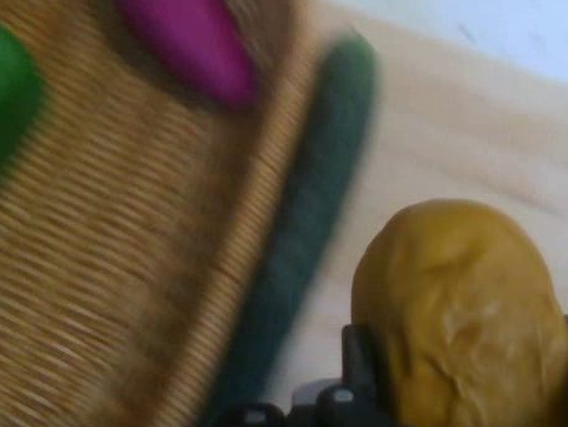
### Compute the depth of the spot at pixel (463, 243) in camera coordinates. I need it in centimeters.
approx. 16.9 centimeters

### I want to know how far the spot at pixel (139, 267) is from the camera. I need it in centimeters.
approx. 33.7 centimeters

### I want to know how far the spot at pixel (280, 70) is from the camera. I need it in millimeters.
approx. 314 millimeters

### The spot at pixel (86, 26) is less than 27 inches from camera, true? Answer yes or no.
yes

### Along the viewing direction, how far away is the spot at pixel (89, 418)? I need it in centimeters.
approx. 31.4 centimeters

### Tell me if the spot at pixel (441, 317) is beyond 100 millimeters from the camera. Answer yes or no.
yes

